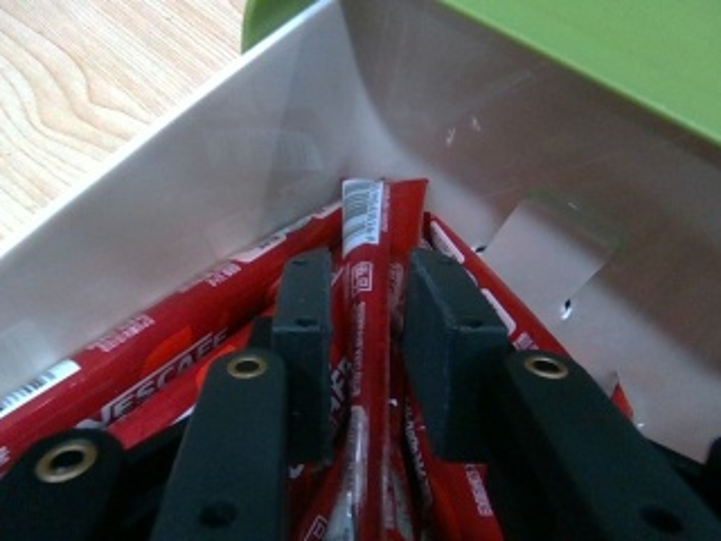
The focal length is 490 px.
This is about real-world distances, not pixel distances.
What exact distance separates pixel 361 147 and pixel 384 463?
0.10 meters

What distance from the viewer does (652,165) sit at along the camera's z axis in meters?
0.10

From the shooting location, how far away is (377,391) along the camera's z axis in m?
0.08

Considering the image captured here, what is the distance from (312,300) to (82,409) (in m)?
0.05

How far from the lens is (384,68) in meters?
0.12

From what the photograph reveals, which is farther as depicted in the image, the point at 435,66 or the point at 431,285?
the point at 435,66

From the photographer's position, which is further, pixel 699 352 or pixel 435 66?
pixel 699 352

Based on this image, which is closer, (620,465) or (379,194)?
(620,465)

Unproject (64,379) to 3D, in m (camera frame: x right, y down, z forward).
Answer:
(-0.052, 0.019, 0.081)

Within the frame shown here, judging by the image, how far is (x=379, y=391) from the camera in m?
0.08

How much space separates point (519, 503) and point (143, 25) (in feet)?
0.98

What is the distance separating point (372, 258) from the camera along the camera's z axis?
10.3cm

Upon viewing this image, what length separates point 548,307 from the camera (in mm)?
152

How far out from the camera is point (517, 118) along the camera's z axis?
0.11 m

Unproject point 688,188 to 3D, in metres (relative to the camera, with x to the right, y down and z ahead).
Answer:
(0.061, -0.015, 0.097)

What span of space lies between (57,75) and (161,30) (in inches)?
2.43

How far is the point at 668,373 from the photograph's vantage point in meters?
0.14
